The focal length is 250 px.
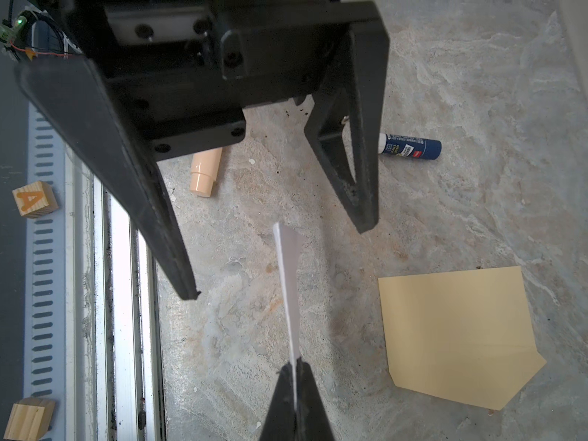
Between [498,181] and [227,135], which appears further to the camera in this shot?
[498,181]

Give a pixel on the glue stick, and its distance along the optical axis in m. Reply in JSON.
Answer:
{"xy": [409, 147], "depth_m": 0.349}

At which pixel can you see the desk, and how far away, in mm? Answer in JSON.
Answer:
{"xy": [489, 191], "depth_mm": 379}

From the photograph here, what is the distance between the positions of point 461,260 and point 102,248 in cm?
46.9

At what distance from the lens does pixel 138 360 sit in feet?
0.90

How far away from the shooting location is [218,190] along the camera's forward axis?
32.7cm

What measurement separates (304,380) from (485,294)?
383mm

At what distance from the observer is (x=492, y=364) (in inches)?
12.62

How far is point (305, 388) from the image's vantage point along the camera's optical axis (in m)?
0.07

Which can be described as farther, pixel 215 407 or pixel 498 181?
pixel 498 181

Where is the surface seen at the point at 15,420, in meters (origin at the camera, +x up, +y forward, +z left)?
(-0.189, 0.237, 0.283)

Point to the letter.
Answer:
(289,290)

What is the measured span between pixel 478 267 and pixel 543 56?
38.0 centimetres

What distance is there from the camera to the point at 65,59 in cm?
7.0

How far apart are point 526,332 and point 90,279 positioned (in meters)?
0.57

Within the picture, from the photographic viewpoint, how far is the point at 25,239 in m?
0.28

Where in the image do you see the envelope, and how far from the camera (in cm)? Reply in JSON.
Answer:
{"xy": [455, 332], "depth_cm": 32.6}

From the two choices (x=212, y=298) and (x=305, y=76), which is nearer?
(x=305, y=76)

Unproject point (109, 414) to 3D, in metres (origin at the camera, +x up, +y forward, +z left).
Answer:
(-0.200, 0.259, 0.203)

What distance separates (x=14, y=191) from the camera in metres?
0.28

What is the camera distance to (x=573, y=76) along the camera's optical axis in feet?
1.47
